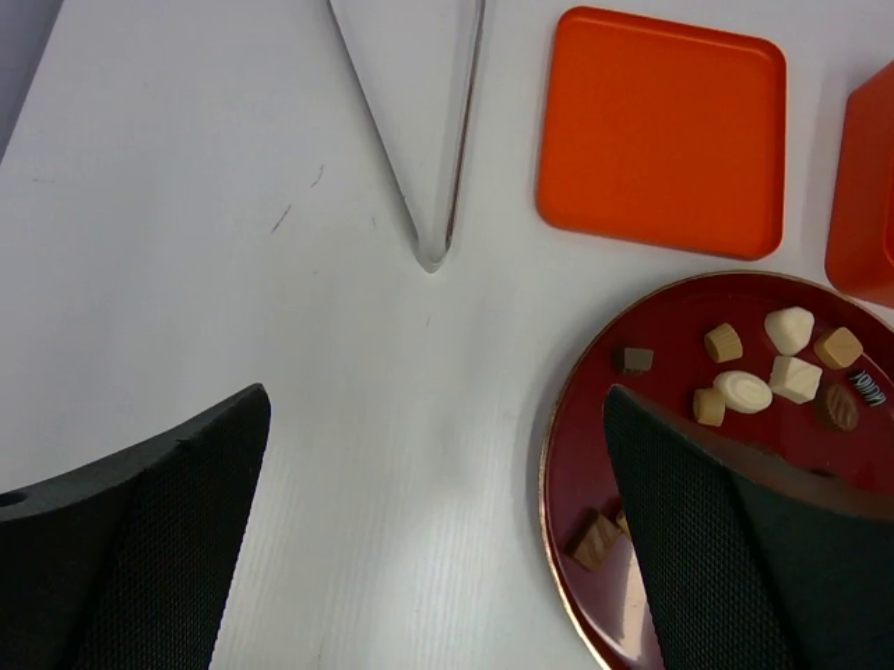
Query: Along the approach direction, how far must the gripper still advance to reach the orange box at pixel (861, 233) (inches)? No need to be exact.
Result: 9 inches
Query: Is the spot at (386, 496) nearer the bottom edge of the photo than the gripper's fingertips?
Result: Yes
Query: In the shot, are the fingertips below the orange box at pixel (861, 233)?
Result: Yes
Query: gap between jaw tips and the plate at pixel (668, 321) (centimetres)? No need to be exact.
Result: 29 centimetres
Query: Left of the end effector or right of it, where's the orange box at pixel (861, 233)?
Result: Right
